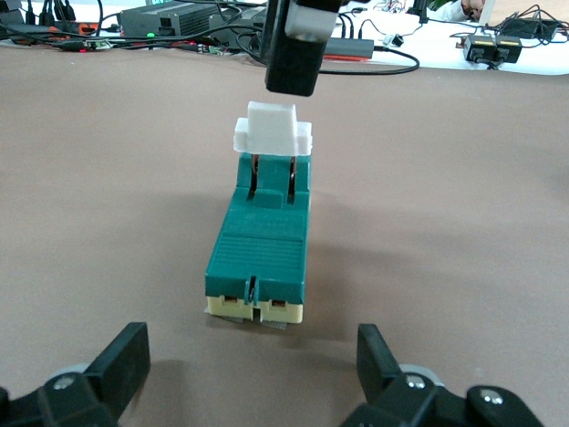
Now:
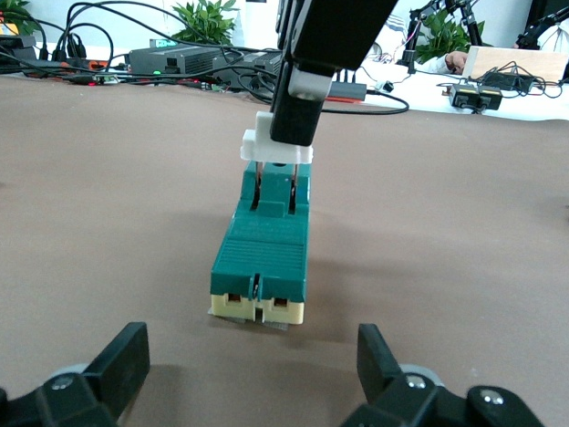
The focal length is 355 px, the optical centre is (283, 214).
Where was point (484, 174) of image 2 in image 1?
[498, 142]
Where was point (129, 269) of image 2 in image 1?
[125, 264]
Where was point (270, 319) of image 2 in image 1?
[268, 319]
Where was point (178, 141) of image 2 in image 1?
[174, 115]
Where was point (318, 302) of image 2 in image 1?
[318, 296]
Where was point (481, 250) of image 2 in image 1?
[491, 231]
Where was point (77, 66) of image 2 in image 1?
[67, 30]
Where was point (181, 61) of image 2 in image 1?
[175, 21]
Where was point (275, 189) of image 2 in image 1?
[273, 175]
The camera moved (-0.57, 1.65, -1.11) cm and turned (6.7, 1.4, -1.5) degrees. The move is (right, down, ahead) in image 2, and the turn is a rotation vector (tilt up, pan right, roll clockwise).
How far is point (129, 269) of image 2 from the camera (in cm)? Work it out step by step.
Match in image 1: (125, 264)
Lens distortion: small
With the camera's turn undone = (125, 264) rotated by (-6.7, -1.4, 1.5) degrees = (109, 304)
Parallax in y = 304 - 269 = 35 px
Pixels from centre = 304 - 214 = 90 px
Depth = (focal length * move down - pixels from centre * move ahead) / parallax = (355 * 1.65 - 90 * (-1.11)) / 35 = (585.75 - (-99.9)) / 35 = 685.65 / 35 = 19.6 cm
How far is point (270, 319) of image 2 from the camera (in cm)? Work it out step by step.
Match in image 1: (268, 319)
Lens distortion: small
With the camera's turn undone = (268, 319) rotated by (-6.7, -1.4, 1.5) degrees = (255, 366)
Parallax in y = 366 - 319 = 47 px
Pixels from centre = 366 - 214 = 152 px
Depth = (focal length * move down - pixels from centre * move ahead) / parallax = (355 * 1.65 - 152 * (-1.11)) / 47 = (585.75 - (-168.72)) / 47 = 754.47 / 47 = 16.1 cm
